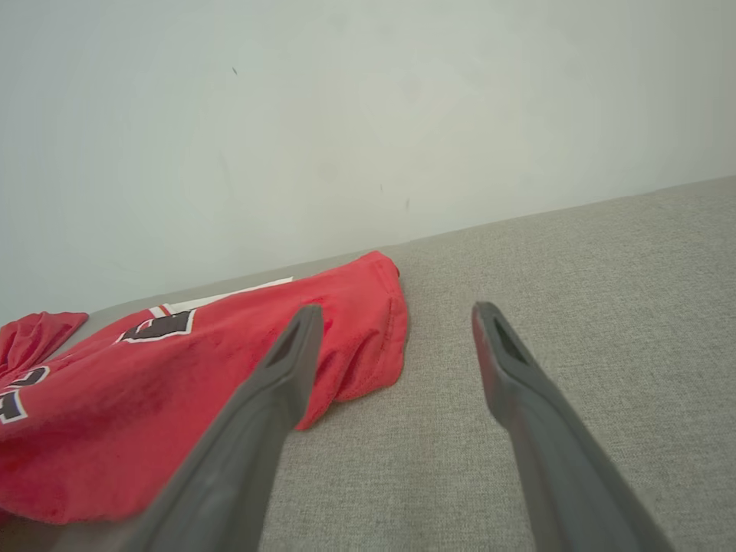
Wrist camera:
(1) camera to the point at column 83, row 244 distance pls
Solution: Around 78.1 centimetres.
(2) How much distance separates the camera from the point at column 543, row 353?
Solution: Depth: 21.2 centimetres.
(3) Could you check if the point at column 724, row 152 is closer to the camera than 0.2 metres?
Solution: Nope.
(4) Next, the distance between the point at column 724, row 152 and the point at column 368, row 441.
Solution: About 60.4 centimetres, straight-line.
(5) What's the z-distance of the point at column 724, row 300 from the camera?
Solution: Roughly 19.9 centimetres from the viewpoint.
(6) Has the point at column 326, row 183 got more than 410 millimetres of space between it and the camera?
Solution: Yep.
